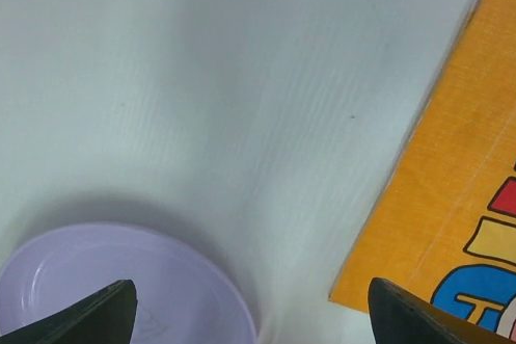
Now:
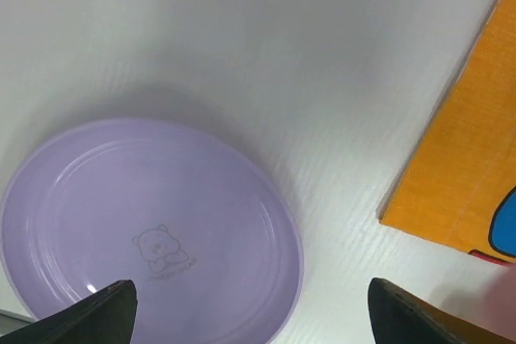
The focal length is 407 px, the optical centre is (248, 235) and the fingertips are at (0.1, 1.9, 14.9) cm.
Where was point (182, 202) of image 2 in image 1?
[152, 283]
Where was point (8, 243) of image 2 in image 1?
[2, 313]
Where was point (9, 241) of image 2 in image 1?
[3, 312]
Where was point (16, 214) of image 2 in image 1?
[9, 292]
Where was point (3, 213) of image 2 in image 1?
out of view
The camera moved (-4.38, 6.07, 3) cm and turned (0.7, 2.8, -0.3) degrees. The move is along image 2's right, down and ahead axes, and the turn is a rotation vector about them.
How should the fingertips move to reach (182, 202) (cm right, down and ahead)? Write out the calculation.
Match in image 1: (152, 283)
Lens distortion: small
With the camera's turn undone = (152, 283) rotated by (-0.7, -2.8, 0.3) degrees = (130, 288)
Disparity in y = 288 − 202 = 86 px
Pixels from centre = 288 − 235 = 53 px
Depth = (focal length × move down − pixels from centre × move ahead) / disparity = (407 × 6.07 − 53 × 3) / 86 = (2470.49 − 159) / 86 = 2311.49 / 86 = 26.9 cm
Right of the camera = (x − centre x) × depth / focal length = (182 − 248) × 26.9 / 407 = -4.4 cm
Down from the camera = (y − centre y) × depth / focal length = (202 − 235) × 26.9 / 407 = -2.2 cm
Offset = (right, down, depth) − fingertips = (-4.4, -2.2, 26.9) − (0.1, 1.9, 14.9) = (-4.5, -4.1, 12.0) cm
Is that point where the fingertips would close? no
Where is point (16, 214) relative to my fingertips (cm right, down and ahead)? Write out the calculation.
Match in image 1: (9, 292)
Lens distortion: small
With the camera's turn undone = (9, 292) rotated by (-0.7, -2.8, 0.3) degrees = (-19, 298)
Disparity in y = 298 − 214 = 84 px
Pixels from centre = 298 − 235 = 63 px
Depth = (focal length × move down − pixels from centre × move ahead) / disparity = (407 × 6.07 − 63 × 3) / 84 = (2470.49 − 189) / 84 = 2281.49 / 84 = 27.2 cm
Right of the camera ≈ -15.7 cm
Down from the camera ≈ -1.4 cm
Offset = (right, down, depth) − fingertips = (-15.7, -1.4, 27.2) − (0.1, 1.9, 14.9) = (-15.8, -3.3, 12.3) cm
Is that point where the fingertips would close? no
